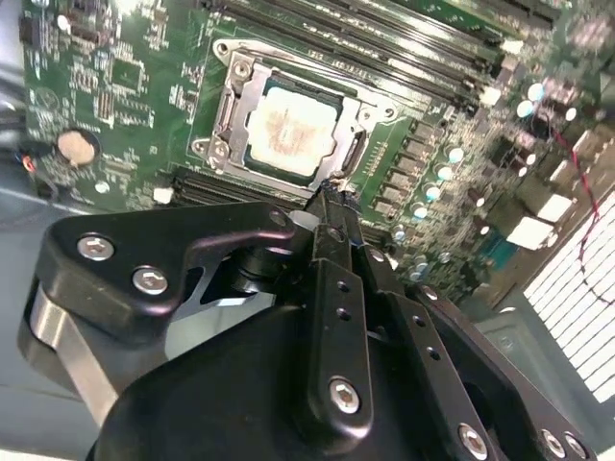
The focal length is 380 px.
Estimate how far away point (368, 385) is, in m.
0.066
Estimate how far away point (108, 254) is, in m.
0.070
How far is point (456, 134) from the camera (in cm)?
21.7
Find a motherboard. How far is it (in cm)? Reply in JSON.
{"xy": [438, 109], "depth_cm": 20.9}
